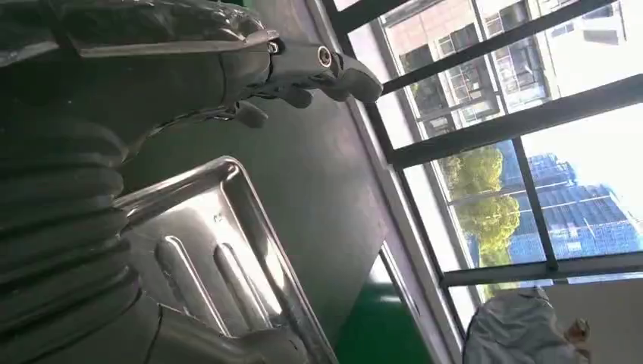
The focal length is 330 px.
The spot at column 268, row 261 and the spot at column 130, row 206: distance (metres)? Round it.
0.13 metres

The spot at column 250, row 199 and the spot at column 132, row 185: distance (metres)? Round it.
0.09 metres

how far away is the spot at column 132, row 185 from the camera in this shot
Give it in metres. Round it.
0.22 metres

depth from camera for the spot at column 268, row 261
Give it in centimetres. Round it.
29 centimetres

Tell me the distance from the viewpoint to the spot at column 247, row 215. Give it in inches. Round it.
11 inches

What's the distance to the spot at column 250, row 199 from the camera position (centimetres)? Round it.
29 centimetres

